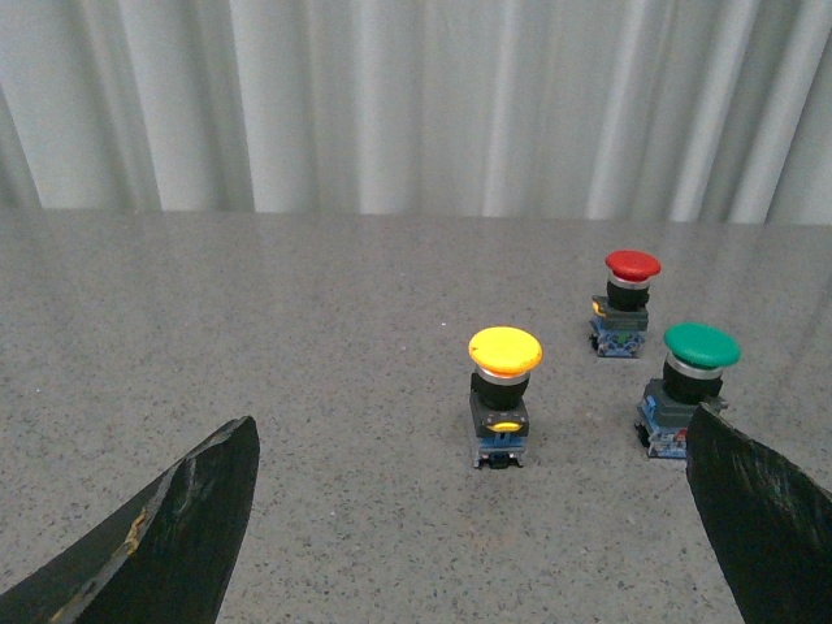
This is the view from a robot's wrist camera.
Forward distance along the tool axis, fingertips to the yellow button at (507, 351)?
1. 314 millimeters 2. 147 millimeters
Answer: 2
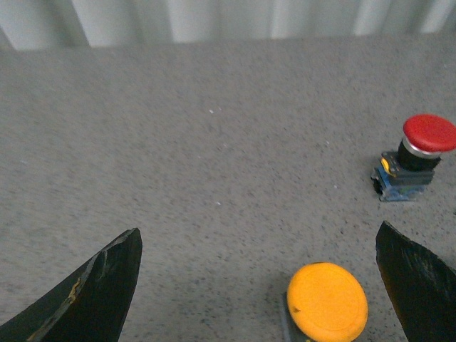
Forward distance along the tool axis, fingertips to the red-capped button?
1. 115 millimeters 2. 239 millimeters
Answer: 1
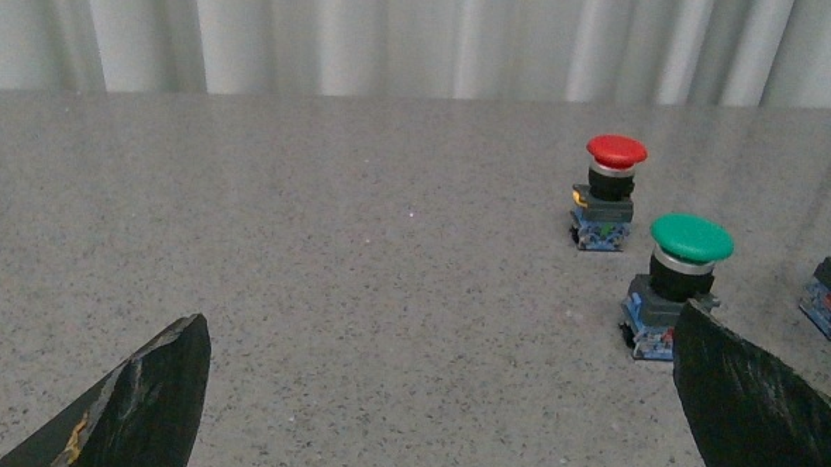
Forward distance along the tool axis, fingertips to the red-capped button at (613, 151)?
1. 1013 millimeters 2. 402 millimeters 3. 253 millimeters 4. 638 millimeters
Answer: 3
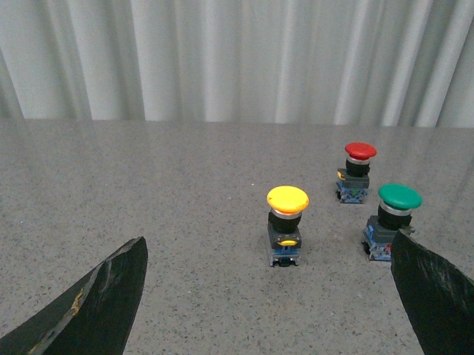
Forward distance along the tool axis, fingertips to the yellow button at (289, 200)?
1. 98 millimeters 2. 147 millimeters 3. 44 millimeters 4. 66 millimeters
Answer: 2
